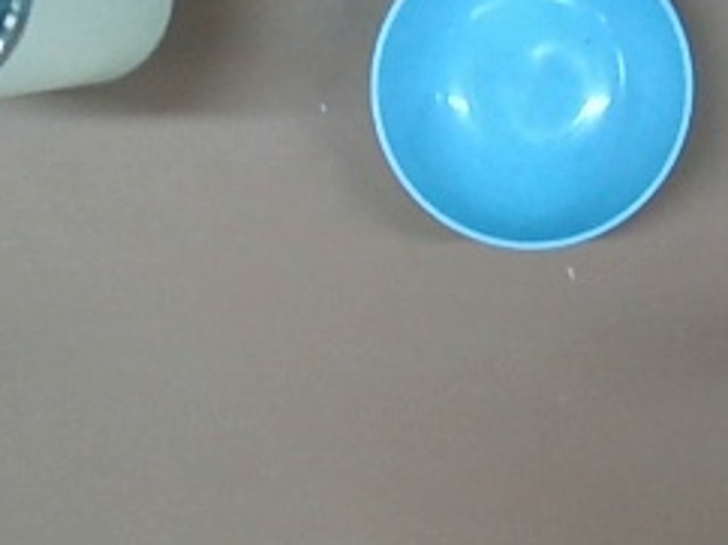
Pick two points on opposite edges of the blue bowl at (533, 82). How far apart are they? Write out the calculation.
Real size ~ 13.9 cm
Opposite edges: (374, 87), (693, 87)
Apparent size = 693 - 374 = 319 px
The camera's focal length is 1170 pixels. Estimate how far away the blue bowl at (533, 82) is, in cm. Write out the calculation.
Depth = focal length * real size / apparent size = 1170 * 13.9 / 319 = 51.0 cm
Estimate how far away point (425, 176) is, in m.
0.525
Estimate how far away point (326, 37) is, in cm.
54.6
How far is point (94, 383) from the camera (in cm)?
58.3
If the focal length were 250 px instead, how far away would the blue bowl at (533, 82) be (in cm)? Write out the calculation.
Depth = focal length * real size / apparent size = 250 * 13.9 / 319 = 10.9 cm
